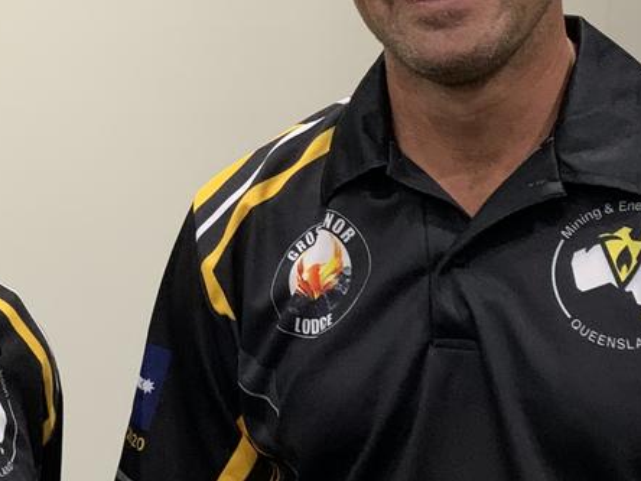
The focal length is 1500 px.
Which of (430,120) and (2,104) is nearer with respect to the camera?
(430,120)

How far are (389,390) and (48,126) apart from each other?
1256 mm

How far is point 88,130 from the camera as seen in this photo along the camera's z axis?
246 cm

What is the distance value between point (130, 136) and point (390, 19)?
131 cm

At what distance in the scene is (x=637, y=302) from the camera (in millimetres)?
1283

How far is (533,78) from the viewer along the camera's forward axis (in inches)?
52.3

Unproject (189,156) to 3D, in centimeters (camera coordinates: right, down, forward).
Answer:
(-23, -15, 264)

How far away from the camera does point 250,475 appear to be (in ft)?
4.67

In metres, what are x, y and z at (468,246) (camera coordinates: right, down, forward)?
(0.12, 0.00, 1.31)

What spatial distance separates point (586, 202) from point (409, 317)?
0.18 metres

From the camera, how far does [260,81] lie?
274cm

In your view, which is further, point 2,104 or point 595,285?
point 2,104

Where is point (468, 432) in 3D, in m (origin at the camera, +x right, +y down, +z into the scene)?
(0.12, 0.16, 1.28)

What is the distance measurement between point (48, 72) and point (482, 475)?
1344mm

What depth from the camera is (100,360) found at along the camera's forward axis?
8.30ft

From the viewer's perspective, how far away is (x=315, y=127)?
57.0 inches

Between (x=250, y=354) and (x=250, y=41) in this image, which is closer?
(x=250, y=354)

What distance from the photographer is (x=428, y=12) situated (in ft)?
4.12

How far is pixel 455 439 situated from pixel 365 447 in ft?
0.25

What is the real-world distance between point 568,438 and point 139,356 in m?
1.41

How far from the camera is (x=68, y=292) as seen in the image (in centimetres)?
247
